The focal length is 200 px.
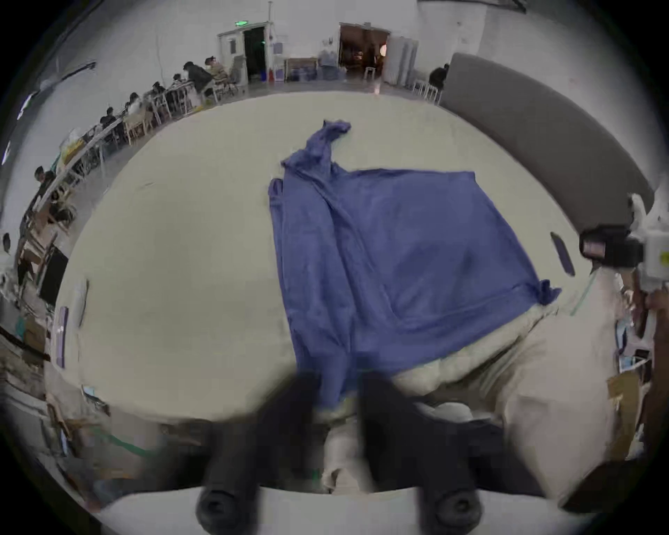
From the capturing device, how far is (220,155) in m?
0.46

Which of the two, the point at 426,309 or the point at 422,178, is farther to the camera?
the point at 422,178

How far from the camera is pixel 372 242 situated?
0.31 meters

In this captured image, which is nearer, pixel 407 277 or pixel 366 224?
pixel 407 277

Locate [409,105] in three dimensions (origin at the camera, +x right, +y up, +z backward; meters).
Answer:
(0.463, 1.009, -0.894)

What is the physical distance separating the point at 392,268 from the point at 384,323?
0.07m

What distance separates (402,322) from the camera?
0.647 feet

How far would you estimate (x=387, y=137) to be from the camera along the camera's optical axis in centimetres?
54.2

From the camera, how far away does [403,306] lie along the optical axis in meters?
0.21

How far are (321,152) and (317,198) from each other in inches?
6.28

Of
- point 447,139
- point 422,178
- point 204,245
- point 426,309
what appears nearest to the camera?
point 426,309

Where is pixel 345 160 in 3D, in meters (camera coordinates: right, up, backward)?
(0.027, 0.264, -0.440)

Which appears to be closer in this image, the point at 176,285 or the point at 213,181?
the point at 176,285

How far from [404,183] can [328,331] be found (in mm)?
361

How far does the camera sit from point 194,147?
51.3 centimetres

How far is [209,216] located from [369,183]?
327 mm

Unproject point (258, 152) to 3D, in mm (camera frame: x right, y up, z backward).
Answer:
(-208, 317, -458)

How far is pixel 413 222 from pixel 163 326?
453 millimetres

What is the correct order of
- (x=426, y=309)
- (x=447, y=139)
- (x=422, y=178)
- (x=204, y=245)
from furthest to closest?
(x=447, y=139) > (x=422, y=178) > (x=204, y=245) > (x=426, y=309)

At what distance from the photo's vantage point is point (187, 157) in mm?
472

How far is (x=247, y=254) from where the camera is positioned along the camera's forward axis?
0.961 feet

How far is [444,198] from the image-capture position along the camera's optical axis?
0.38m

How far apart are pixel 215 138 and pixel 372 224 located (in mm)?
679
